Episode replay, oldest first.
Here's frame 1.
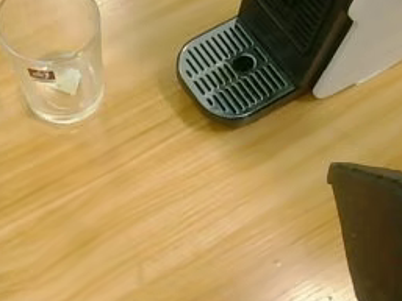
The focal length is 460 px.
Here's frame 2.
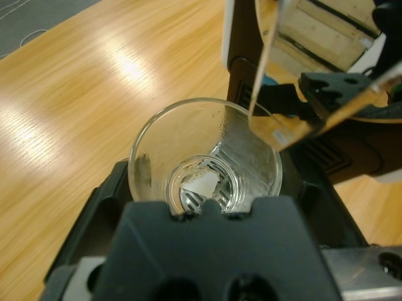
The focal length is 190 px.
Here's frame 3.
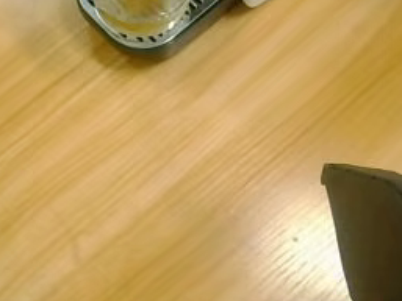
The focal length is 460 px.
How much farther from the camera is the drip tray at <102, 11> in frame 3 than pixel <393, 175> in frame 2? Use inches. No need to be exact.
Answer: 9 in
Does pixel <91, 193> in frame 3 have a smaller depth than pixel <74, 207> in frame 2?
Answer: No
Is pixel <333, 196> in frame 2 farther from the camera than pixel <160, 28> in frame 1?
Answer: No
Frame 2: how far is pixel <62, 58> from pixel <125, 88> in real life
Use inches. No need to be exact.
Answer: 4 in
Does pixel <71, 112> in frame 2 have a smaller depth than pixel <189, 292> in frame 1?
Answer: Yes
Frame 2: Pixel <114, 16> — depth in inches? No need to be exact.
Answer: 11 in
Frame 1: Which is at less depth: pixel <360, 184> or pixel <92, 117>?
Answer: Pixel <360, 184>
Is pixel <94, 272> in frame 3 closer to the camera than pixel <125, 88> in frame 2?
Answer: No
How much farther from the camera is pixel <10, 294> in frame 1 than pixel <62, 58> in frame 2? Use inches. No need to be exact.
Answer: 2 in
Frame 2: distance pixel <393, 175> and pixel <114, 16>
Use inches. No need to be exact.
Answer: 15 in
